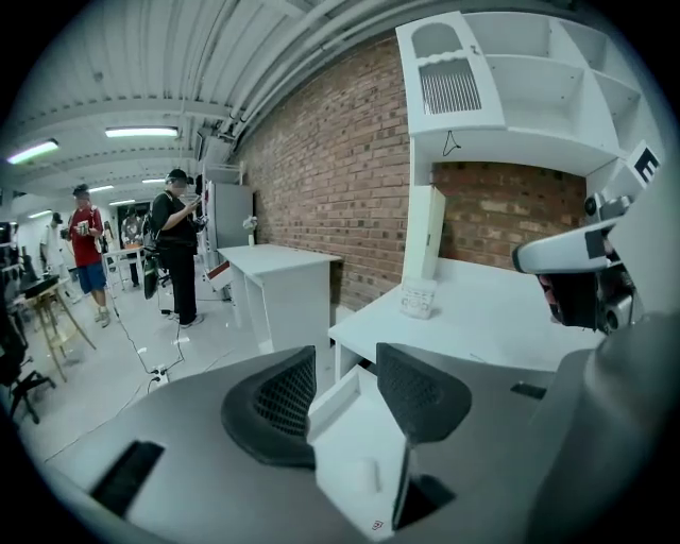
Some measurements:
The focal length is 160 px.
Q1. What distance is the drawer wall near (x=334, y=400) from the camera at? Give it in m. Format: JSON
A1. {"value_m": 0.268}

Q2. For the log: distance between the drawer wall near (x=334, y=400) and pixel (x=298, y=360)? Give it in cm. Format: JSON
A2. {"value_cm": 28.7}

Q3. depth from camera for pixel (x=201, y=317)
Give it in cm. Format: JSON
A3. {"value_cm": 140.4}

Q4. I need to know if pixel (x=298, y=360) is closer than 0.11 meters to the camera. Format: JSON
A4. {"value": true}

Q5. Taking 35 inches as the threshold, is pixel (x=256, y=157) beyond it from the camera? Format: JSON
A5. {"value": true}

